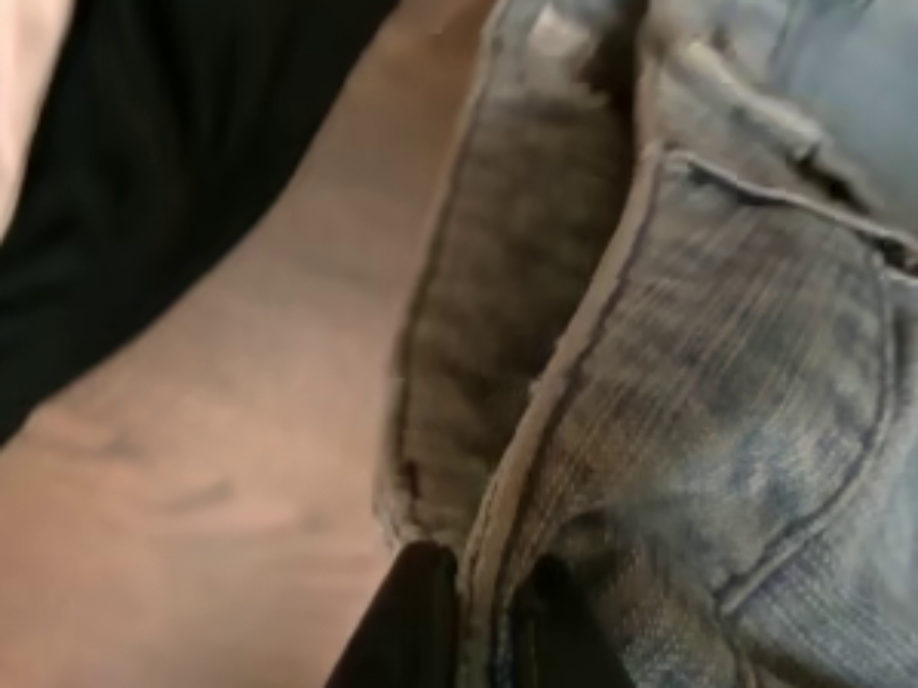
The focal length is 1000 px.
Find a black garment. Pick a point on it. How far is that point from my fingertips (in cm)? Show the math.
Where the fingertips would meet: at (485, 598), depth ≈ 9.5 cm
Black garment: at (201, 90), depth ≈ 26.0 cm
Forward = object depth - fingertip depth = 26.0 - 9.5 = 16.5 cm
Right of the fingertips ≈ -7.6 cm
Down from the fingertips ≈ -7.4 cm
Straight-line distance = √(forward² + right² + down²) = √(16.5² + (-7.6)² + (-7.4)²) = 19.6 cm
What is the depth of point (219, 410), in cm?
32.5
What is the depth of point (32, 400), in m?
0.32
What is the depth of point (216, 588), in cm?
34.7
